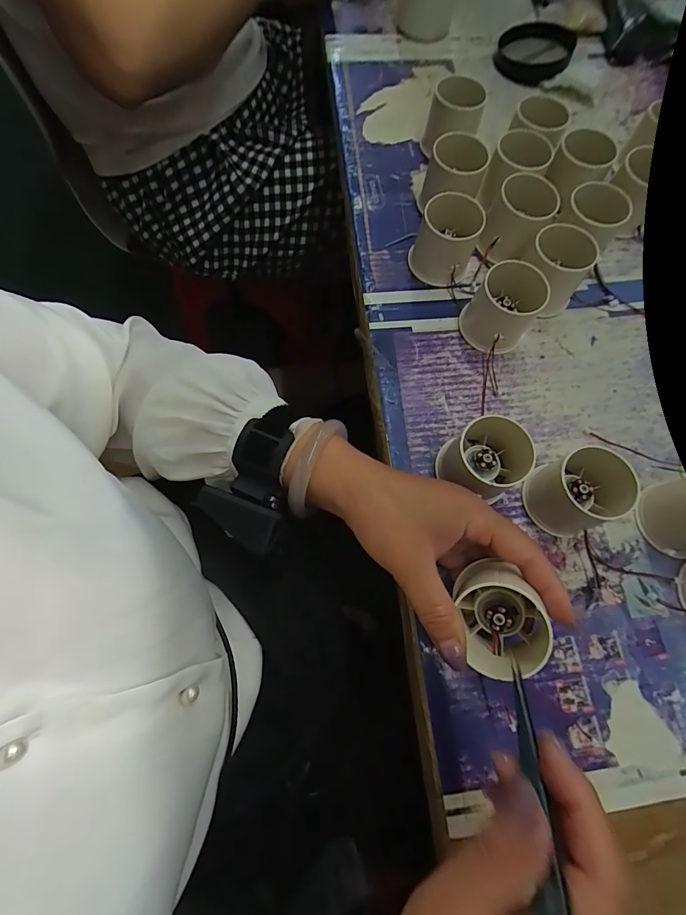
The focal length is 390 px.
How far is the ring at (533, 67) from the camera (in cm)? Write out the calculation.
Edges: (493, 54), (572, 54)
Actual size ≈ 9.3 cm
Size in the image = 572 − 493 = 79 px
Distance from the camera = focal length × actual size ÷ size in the image = 390 × 9.3 ÷ 79 = 45.9 cm
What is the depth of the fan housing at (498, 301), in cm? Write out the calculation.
Edges: (535, 266), (471, 346)
Actual size ≈ 8.5 cm
Size in the image = √((535 − 471)² + (346 − 266)²) = 102 px
Distance from the camera = focal length × actual size ÷ size in the image = 390 × 8.5 ÷ 102 = 32.5 cm
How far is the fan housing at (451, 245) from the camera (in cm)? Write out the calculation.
Edges: (465, 194), (427, 285)
Actual size ≈ 8.6 cm
Size in the image = √((465 − 427)² + (285 − 194)²) = 99 px
Distance from the camera = focal length × actual size ÷ size in the image = 390 × 8.6 ÷ 99 = 33.9 cm
